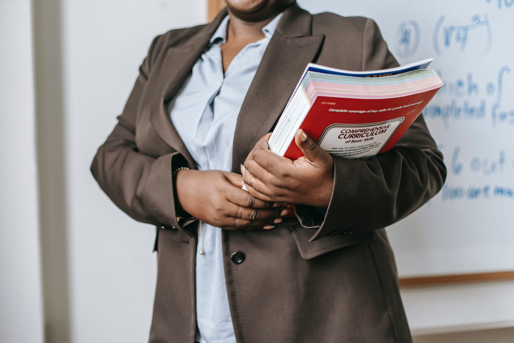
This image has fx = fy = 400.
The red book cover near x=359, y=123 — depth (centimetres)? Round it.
Roughly 56 cm
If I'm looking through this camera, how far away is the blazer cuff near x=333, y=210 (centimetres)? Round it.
Roughly 61 cm
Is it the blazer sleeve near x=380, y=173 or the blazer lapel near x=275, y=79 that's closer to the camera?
The blazer sleeve
